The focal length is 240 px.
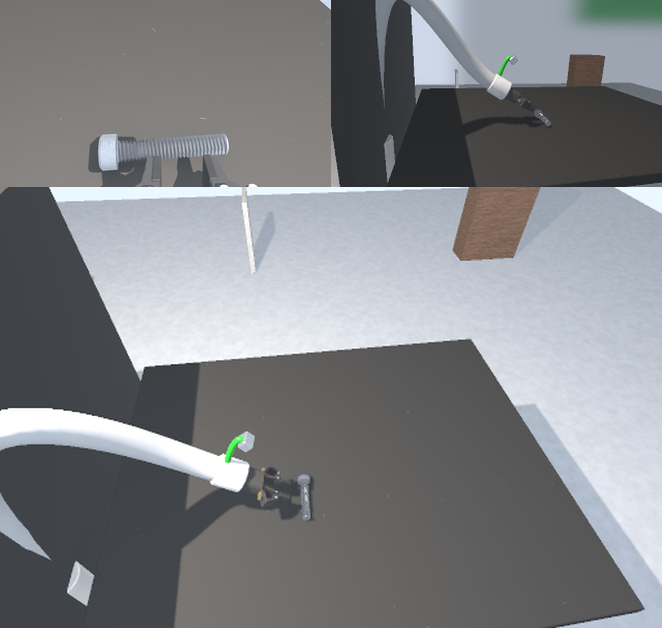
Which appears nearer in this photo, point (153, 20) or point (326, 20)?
point (153, 20)

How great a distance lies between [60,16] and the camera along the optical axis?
0.379 meters

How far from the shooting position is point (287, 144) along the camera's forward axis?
24.8cm

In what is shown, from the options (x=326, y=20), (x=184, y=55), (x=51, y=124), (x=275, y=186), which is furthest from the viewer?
(x=326, y=20)

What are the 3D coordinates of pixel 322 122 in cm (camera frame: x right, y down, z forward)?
(17.6, 3.3, 27.1)

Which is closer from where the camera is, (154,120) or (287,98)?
(154,120)

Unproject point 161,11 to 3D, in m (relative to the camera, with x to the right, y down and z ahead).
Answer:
(-0.007, -0.139, 0.408)

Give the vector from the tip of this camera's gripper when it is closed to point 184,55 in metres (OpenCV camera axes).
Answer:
(0.015, -0.106, 0.170)

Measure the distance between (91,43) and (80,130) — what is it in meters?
0.144

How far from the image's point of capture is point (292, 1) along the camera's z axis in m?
0.462

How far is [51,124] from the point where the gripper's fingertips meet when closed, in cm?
15.4

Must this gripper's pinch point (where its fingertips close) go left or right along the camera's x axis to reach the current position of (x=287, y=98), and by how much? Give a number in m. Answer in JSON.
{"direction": "right", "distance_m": 0.137}

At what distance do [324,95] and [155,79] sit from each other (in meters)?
0.211

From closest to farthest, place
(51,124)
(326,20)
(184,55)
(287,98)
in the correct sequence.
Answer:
(51,124) → (287,98) → (184,55) → (326,20)

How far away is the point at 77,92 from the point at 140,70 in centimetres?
8.1

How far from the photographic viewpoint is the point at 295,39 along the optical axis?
378 mm

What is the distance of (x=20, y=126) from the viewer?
24.3 cm

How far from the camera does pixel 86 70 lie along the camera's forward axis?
0.301 m

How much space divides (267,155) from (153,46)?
0.669 ft

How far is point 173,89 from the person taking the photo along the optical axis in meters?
0.289

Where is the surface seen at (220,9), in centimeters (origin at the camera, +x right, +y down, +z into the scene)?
(9.7, -14.7, 42.4)

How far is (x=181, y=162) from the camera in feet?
0.747

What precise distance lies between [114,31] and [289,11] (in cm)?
31.8

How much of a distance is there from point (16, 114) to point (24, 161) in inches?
2.27

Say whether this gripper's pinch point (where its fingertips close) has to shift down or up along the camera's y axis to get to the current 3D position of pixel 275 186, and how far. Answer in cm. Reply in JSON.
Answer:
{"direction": "down", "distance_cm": 3.1}

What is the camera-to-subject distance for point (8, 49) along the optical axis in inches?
12.55

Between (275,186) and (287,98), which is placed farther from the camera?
(287,98)
